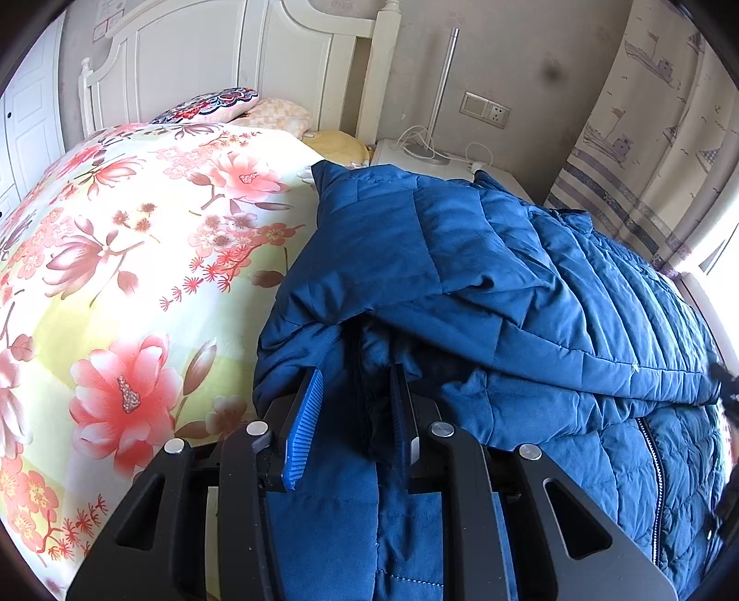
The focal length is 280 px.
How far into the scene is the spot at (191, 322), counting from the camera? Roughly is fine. 0.14 m
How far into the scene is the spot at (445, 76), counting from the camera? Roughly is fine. 0.65 m
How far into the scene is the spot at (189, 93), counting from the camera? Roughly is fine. 0.67 m
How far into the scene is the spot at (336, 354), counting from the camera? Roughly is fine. 0.12 m
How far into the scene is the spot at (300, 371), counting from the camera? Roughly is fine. 0.11 m
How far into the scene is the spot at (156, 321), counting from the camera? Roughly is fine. 0.13 m
